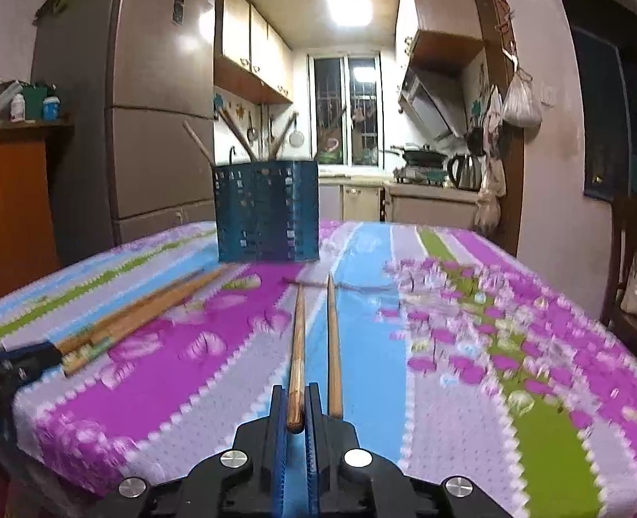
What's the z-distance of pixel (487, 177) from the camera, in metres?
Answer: ~1.351 metres
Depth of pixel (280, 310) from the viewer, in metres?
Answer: ~0.288 metres
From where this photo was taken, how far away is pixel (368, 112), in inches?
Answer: ~134.8 inches
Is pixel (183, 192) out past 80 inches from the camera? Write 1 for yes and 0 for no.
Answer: 0
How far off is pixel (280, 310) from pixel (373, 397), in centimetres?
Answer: ~13.9 centimetres
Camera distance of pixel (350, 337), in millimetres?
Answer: ~238 millimetres
